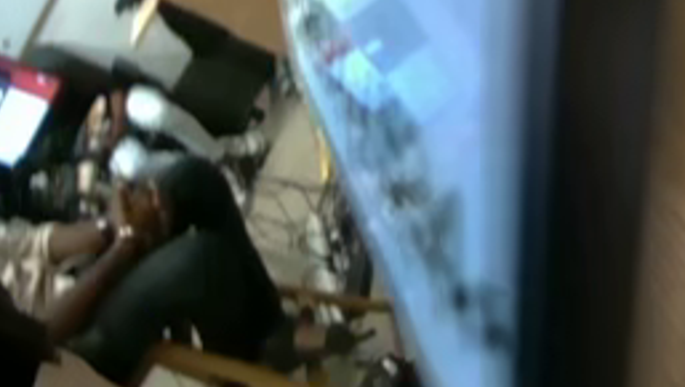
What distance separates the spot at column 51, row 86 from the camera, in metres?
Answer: 2.746 metres
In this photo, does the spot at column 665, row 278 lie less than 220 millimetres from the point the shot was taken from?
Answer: no
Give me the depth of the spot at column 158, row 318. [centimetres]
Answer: 182.5 centimetres
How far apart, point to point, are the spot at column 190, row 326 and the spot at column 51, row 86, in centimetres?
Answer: 117.7 centimetres
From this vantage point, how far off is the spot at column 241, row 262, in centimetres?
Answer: 193.0 centimetres
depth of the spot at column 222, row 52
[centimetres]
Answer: 361.7 centimetres
